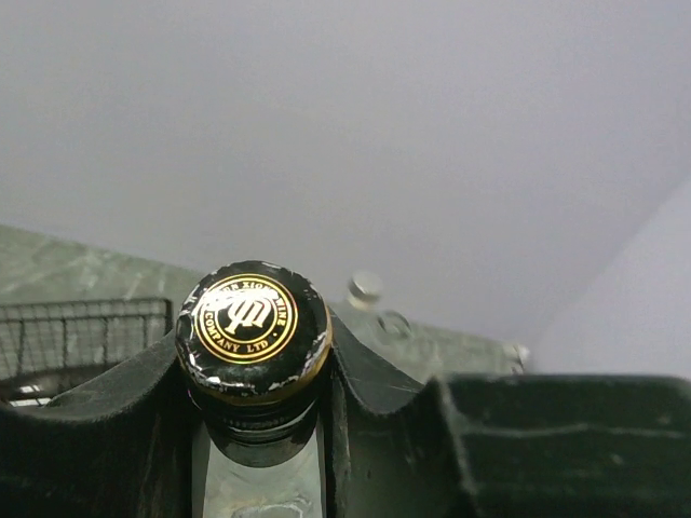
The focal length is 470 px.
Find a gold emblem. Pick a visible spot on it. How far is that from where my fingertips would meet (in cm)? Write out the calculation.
Where the fingertips would meet: pixel (267, 315), depth: about 14.9 cm
Gold emblem: pixel (247, 307), depth: about 9.9 cm
Ahead = object depth - fingertip depth = 9.9 - 14.9 = -5.0 cm
Right of the fingertips: about -0.2 cm
Down from the fingertips: about -0.8 cm
Distance = sqrt(ahead^2 + right^2 + down^2) = sqrt((-5.0)^2 + (-0.2)^2 + (-0.8)^2) = 5.1 cm
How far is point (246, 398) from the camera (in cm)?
8.9
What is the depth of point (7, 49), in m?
0.577
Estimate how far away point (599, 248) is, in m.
0.645
